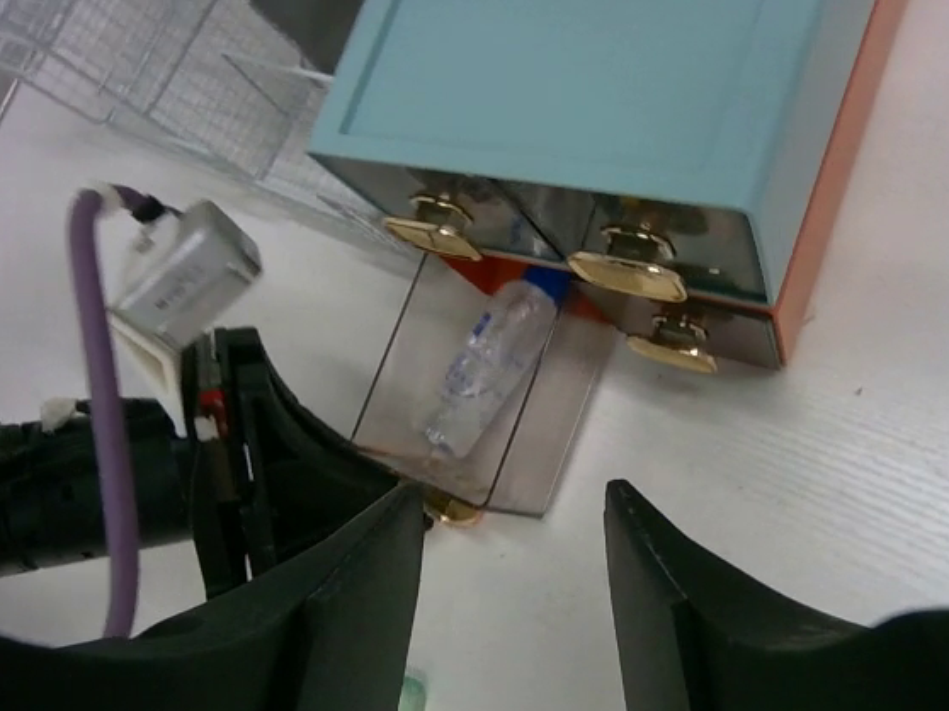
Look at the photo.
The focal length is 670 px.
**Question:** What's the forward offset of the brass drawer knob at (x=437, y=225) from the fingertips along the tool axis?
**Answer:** 12.6 cm

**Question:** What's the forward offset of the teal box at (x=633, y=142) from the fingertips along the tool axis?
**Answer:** 9.6 cm

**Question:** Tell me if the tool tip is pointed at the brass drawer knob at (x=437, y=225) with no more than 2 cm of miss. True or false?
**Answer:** false

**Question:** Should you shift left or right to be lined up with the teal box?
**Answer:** right

